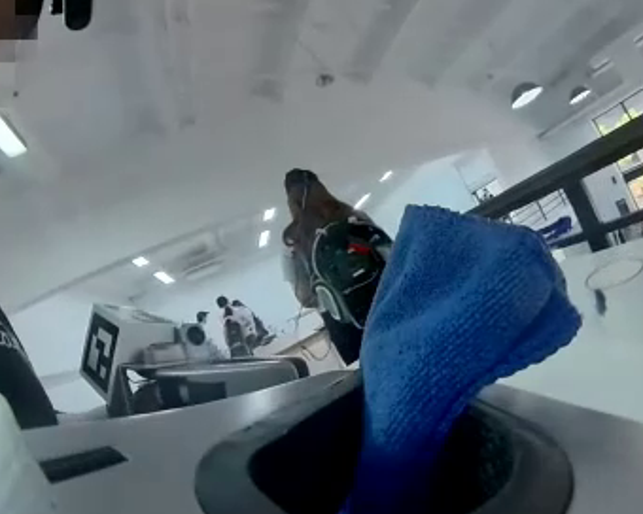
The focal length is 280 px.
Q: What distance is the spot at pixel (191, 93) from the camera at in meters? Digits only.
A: 3.08
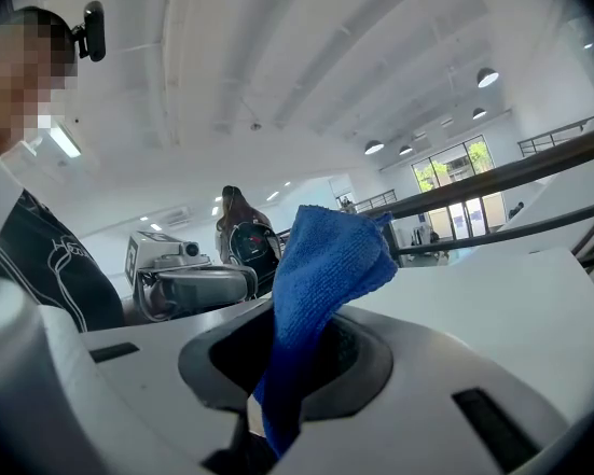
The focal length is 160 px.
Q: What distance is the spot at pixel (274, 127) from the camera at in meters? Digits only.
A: 3.93
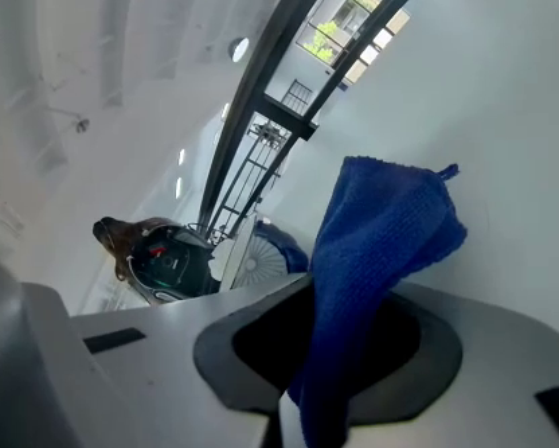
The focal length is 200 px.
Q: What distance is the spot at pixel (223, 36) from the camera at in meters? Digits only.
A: 4.13
